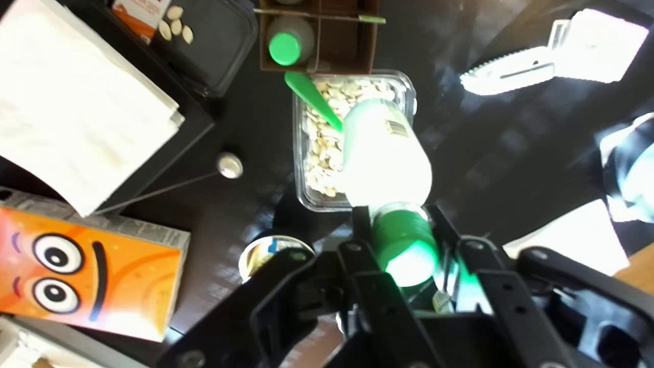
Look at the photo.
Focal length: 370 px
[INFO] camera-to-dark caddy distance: 39.1 cm
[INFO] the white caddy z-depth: not found
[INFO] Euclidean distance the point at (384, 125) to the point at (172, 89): 33.0 cm
